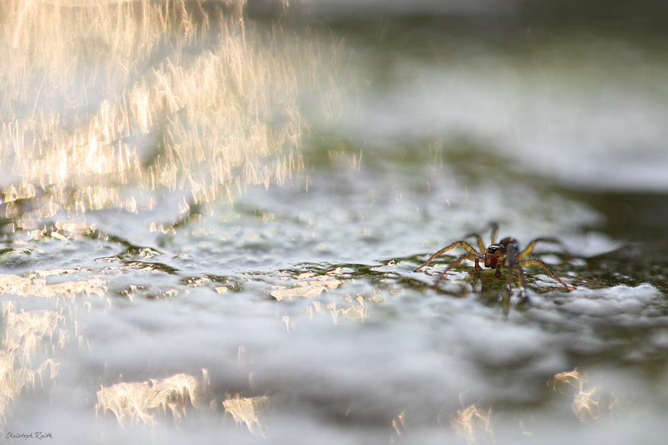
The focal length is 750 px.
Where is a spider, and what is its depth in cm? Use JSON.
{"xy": [499, 257], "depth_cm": 11.4}
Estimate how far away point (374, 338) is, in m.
0.09
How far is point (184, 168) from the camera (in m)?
0.13
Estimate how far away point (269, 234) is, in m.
0.12
